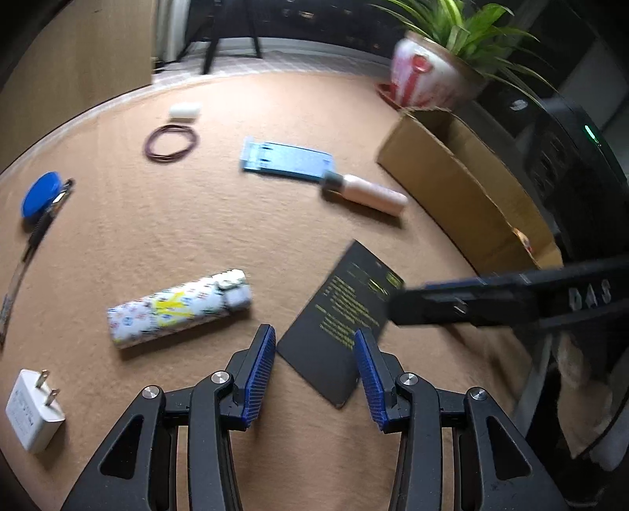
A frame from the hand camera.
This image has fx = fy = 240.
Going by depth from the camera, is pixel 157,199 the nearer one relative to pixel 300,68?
Yes.
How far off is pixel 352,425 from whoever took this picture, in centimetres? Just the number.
11.5
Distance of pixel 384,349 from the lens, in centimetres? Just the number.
14.2
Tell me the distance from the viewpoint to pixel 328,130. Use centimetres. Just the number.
23.0
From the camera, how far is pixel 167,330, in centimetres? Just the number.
10.1
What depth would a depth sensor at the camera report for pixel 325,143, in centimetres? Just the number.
21.6
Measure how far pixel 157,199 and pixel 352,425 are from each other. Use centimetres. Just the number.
19.0
